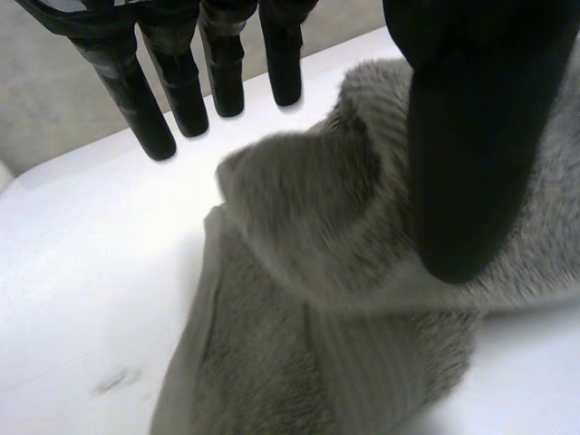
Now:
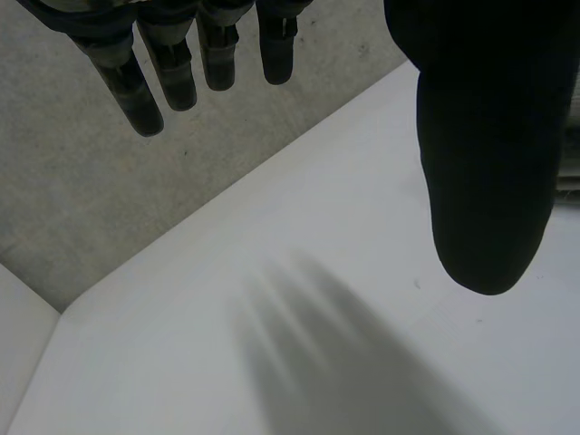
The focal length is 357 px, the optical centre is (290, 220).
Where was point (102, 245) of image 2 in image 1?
[68, 120]
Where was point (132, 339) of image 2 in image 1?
[69, 214]
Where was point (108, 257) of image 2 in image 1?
[72, 134]
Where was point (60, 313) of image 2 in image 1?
[14, 176]
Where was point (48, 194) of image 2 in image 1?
[14, 49]
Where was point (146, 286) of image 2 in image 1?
[99, 170]
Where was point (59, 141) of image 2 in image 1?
out of view
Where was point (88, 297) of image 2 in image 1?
[44, 168]
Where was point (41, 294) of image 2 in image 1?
out of view
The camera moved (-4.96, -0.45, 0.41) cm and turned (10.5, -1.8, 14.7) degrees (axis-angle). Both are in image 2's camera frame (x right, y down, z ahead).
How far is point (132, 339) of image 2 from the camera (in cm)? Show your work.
Same point in image 1: (69, 214)
Lens distortion: small
Without the rotation = (69, 214) rotated by (-10.5, 1.8, -14.7) degrees = (92, 335)
Shift in x = 92 - 132 = -40 px
Pixels from centre = 92 - 290 = -198 px
Depth = (focal length × move right - pixels from centre × move ahead) / shift = (357 × (-4.96) - (-198) × 0.41) / (-40) = (-1770.72 - (-81.18)) / (-40) = -1689.54 / (-40) = 42.2 cm
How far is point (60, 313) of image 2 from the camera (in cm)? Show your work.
Same point in image 1: (14, 176)
Lens distortion: small
Without the rotation = (14, 176) rotated by (-10.5, 1.8, -14.7) degrees = (34, 310)
Shift in x = 34 - 60 = -26 px
Pixels from centre = 34 - 290 = -256 px
Depth = (focal length × move right - pixels from centre × move ahead) / shift = (357 × (-4.96) - (-256) × 0.41) / (-26) = (-1770.72 - (-104.96)) / (-26) = -1665.76 / (-26) = 64.1 cm
